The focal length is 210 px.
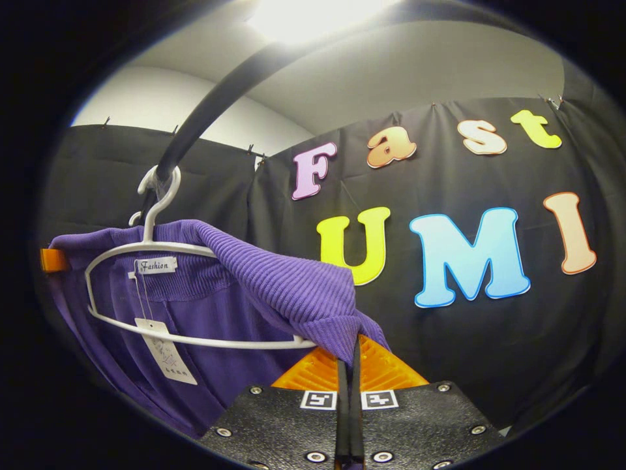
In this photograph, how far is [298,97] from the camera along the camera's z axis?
74.22 inches

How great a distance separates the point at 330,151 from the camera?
1024 millimetres

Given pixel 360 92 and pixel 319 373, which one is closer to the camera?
pixel 319 373

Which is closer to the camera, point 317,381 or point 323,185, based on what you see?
point 317,381

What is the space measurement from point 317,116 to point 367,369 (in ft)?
9.059

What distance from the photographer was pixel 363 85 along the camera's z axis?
5.430 feet

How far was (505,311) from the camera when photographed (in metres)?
0.360

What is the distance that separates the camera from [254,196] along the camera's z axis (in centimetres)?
125.3

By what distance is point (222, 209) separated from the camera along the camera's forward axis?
1270 mm

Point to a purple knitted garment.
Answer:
[270,288]

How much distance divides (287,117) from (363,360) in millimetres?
2801

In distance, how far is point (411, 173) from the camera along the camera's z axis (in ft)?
2.288

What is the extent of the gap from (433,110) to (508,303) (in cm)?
95.8

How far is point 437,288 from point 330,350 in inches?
21.82

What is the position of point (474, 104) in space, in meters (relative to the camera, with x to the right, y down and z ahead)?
(0.697, -0.712, 0.558)

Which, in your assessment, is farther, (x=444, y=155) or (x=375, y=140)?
(x=375, y=140)

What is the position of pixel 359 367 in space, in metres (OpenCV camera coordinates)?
(0.021, 0.078, 0.086)

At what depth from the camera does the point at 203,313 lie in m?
0.164
